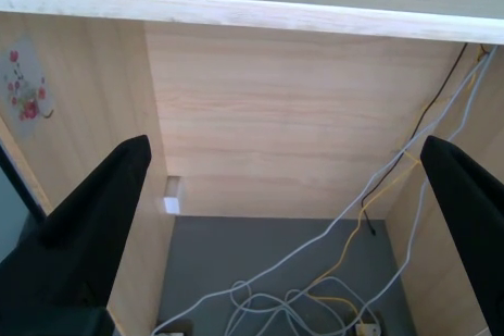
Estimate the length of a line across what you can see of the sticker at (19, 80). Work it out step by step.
Real size ≈ 7.5 cm
Opposite edges: (7, 49), (36, 123)
Apparent size = √((36 − 7)² + (123 − 49)²) = 79 px
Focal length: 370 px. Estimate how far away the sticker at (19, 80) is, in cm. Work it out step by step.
Depth = focal length × real size ÷ apparent size = 370 × 7.5 ÷ 79 = 35.1 cm
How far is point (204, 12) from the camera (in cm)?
21.0
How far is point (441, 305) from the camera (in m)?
0.993
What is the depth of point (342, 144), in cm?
105.8
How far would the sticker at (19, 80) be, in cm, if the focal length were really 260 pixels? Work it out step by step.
Depth = focal length × real size ÷ apparent size = 260 × 7.5 ÷ 79 = 24.7 cm
